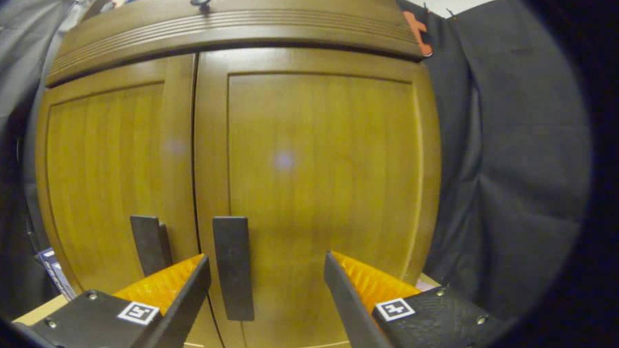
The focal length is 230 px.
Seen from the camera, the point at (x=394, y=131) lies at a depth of twenty-three centimetres.
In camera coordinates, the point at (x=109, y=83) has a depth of fifteen centimetres.
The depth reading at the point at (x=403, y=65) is twenty-two centimetres.
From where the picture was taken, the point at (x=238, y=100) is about nineteen centimetres away.
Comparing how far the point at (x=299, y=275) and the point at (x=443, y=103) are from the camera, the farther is the point at (x=443, y=103).
